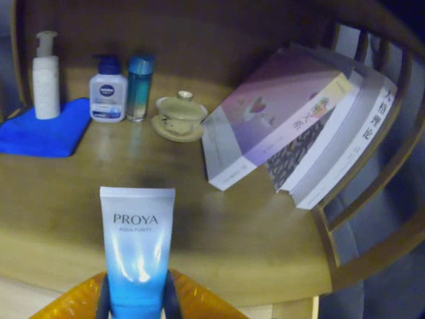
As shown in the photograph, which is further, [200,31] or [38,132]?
[200,31]

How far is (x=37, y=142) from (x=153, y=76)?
21.9cm

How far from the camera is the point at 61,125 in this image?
0.906ft

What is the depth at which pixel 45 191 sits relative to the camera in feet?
0.661

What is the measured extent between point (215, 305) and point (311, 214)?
284 millimetres

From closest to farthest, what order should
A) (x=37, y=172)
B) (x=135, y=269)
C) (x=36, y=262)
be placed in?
(x=135, y=269)
(x=36, y=262)
(x=37, y=172)

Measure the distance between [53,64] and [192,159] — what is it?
0.907 ft

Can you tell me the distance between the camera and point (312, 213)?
330mm

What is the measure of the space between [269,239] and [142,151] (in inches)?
8.75

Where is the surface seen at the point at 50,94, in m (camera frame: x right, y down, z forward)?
(-0.244, -0.132, 0.276)

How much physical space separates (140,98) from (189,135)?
0.105m

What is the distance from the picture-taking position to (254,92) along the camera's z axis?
31.6 cm

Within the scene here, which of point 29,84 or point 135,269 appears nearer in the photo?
point 135,269

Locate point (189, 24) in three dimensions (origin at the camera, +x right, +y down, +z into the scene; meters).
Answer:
(-0.013, -0.241, 0.288)

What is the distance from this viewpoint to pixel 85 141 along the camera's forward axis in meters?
0.290

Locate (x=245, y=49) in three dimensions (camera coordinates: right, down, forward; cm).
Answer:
(7.3, -21.0, 33.1)

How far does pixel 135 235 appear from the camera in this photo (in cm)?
10.8

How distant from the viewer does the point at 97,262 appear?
0.537 ft

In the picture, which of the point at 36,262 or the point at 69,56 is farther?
the point at 69,56

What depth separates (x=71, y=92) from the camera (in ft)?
1.075

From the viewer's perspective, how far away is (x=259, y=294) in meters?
0.193

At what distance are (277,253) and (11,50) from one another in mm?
522

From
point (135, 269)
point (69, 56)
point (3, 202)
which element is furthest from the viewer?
point (69, 56)
